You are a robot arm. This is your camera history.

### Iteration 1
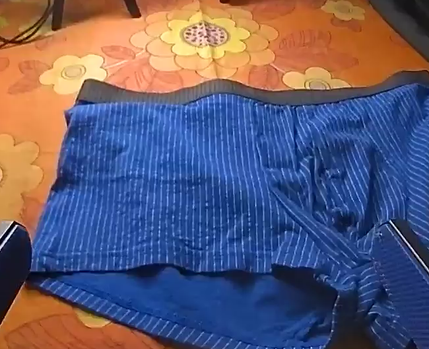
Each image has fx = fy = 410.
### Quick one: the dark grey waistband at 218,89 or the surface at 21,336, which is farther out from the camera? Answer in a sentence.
Out of the surface at 21,336 and the dark grey waistband at 218,89, the one further from the camera is the dark grey waistband at 218,89.

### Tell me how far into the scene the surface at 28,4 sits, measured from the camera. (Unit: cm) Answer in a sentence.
From the viewpoint of this photo, the surface at 28,4 is 52.1 centimeters away.

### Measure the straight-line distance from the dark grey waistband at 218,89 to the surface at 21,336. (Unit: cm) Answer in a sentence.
The vector from the dark grey waistband at 218,89 to the surface at 21,336 has a length of 25.9 centimeters.

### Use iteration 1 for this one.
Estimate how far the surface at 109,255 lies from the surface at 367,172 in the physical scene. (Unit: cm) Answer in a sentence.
As the crow flies, the surface at 367,172 to the surface at 109,255 is 20.1 centimeters.


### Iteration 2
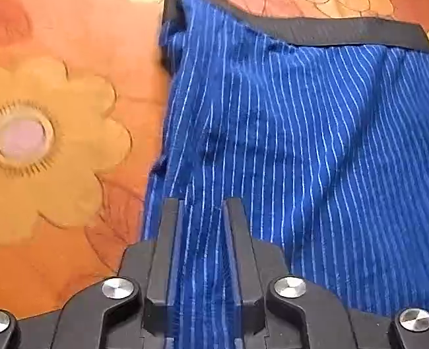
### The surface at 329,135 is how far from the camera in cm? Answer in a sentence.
The surface at 329,135 sits 20.2 centimeters from the camera.

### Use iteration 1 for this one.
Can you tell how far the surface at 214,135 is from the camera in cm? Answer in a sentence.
The surface at 214,135 sits 32.4 centimeters from the camera.

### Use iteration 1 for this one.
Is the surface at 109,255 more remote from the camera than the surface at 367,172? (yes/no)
no

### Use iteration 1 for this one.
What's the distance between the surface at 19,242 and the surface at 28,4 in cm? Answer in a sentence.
A string stretched from the surface at 19,242 to the surface at 28,4 would measure 55.4 centimeters.

